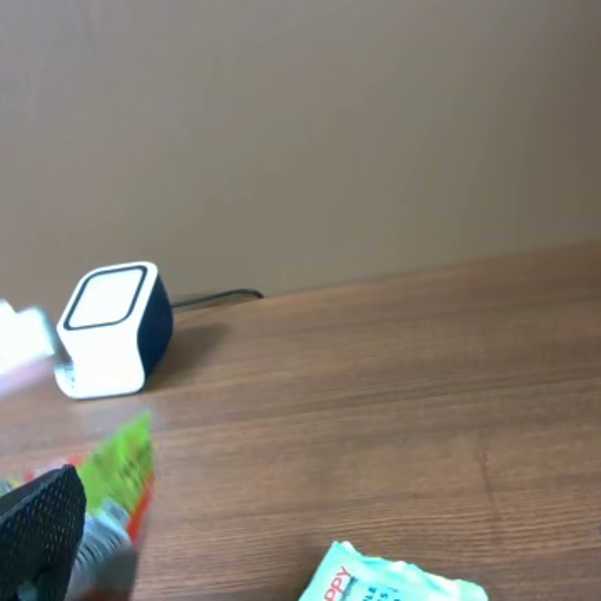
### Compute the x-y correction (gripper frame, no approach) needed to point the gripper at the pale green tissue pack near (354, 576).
right by 0.4 centimetres, down by 15.4 centimetres

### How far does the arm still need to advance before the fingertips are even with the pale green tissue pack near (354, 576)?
10.5 centimetres

